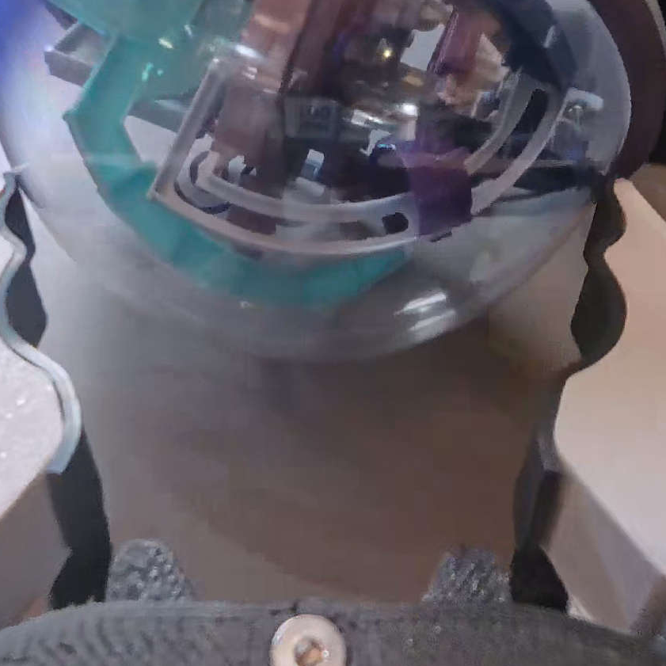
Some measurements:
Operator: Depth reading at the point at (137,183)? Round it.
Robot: Approximately 11 centimeters.
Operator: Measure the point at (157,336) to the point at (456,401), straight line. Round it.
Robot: Around 10 centimeters, point to point.
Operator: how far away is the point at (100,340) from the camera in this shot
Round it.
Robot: It's 19 centimeters away.
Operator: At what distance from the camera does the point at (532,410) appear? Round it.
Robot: Its depth is about 23 centimeters.
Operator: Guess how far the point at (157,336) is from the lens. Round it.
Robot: It's about 19 centimeters away.
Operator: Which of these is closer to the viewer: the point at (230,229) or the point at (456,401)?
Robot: the point at (230,229)
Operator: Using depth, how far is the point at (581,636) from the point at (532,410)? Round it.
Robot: My estimate is 18 centimeters.
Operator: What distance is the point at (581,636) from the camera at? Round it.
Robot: Maybe 6 centimeters.
